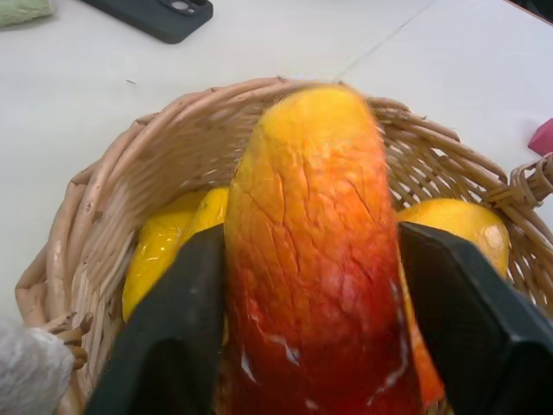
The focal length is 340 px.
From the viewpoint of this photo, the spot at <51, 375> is 8 cm away.
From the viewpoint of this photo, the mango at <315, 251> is 7 cm away.
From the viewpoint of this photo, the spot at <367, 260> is 8 cm away.
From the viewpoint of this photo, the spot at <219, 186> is 19 cm away.
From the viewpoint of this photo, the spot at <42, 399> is 7 cm away.
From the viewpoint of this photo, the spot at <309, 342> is 7 cm away.
